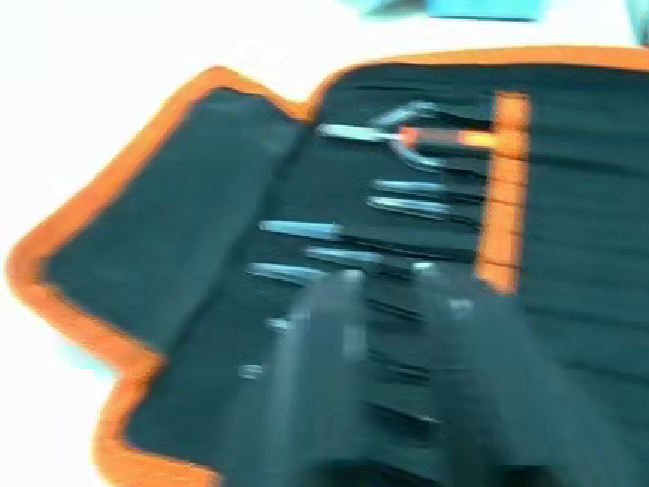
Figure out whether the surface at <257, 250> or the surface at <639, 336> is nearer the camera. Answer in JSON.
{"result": "surface at <639, 336>"}
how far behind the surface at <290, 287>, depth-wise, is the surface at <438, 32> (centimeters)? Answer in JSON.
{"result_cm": 15.9}
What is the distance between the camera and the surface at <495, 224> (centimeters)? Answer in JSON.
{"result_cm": 20.1}
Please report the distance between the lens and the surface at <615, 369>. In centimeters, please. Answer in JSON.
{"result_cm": 15.9}
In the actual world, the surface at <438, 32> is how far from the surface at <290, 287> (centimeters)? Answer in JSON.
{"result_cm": 22.9}
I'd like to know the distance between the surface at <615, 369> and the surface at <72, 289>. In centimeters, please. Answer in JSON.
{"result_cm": 16.4}
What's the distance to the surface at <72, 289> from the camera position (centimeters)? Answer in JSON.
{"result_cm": 18.7}
